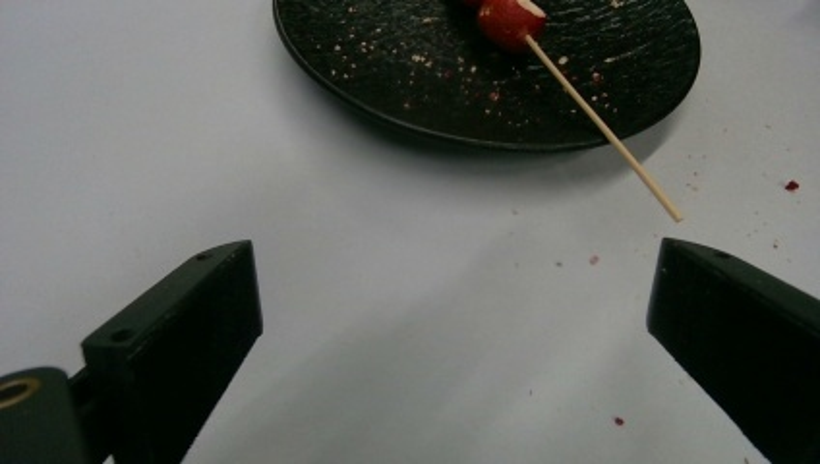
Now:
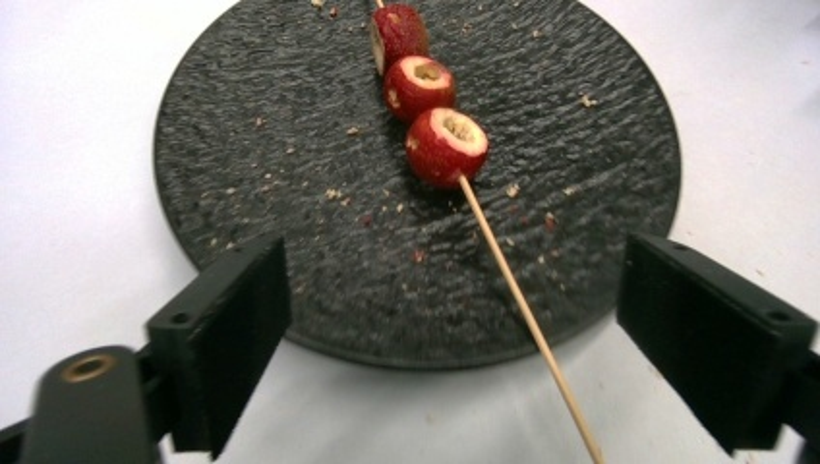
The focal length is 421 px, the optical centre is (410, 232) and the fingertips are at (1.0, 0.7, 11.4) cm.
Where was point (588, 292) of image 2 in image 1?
[635, 113]
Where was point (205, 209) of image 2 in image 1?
[321, 54]
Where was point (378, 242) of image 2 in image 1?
[460, 89]
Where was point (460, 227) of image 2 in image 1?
[524, 83]
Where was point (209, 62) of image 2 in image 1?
out of view
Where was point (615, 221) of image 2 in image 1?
[651, 74]
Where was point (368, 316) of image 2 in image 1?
[464, 124]
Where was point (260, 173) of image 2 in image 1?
[357, 40]
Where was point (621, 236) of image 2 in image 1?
[657, 82]
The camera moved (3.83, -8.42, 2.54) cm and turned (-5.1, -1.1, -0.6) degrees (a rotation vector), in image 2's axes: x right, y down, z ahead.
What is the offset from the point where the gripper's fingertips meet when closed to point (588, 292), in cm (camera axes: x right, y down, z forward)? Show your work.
Same point in image 1: (635, 113)
Lens distortion: small
Corrected for the turn = (635, 113) rotated by (5.1, 1.1, 0.6) degrees = (654, 72)
Parallax in y = 72 - 292 = -220 px
Pixels from centre = 72 - 232 = -160 px
Depth = (focal length × move down - pixels from centre × move ahead) / parallax = (421 × (-8.42) - (-160) × 2.54) / (-220) = (-3544.82 - (-406.4)) / (-220) = -3138.42 / (-220) = 14.3 cm
Right of the camera = (x - centre x) × depth / focal length = (588 - 410) × 14.3 / 421 = 6.0 cm
Down from the camera = (y - centre y) × depth / focal length = (292 - 232) × 14.3 / 421 = 2.0 cm
From the fingertips = (right, down, depth) - fingertips = (6.0, 2.0, 14.3) - (1.0, 0.7, 11.4) = (5.0, 1.3, 2.9) cm
Between the fingers? no
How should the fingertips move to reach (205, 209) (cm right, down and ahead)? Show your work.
Same point in image 1: (321, 54)
Lens distortion: small
Corrected for the turn = (321, 54) rotated by (5.1, 1.1, 0.6) degrees = (328, 8)
Parallax in y = 8 - 209 = -201 px
Pixels from centre = 8 - 232 = -224 px
Depth = (focal length × move down - pixels from centre × move ahead) / parallax = (421 × (-8.42) - (-224) × 2.54) / (-201) = (-3544.82 - (-568.96)) / (-201) = -2975.86 / (-201) = 14.8 cm
Right of the camera = (x - centre x) × depth / focal length = (205 - 410) × 14.8 / 421 = -7.2 cm
Down from the camera = (y - centre y) × depth / focal length = (209 - 232) × 14.8 / 421 = -0.8 cm
From the fingertips = (right, down, depth) - fingertips = (-7.2, -0.8, 14.8) - (1.0, 0.7, 11.4) = (-8.2, -1.5, 3.4) cm
Between the fingers? no
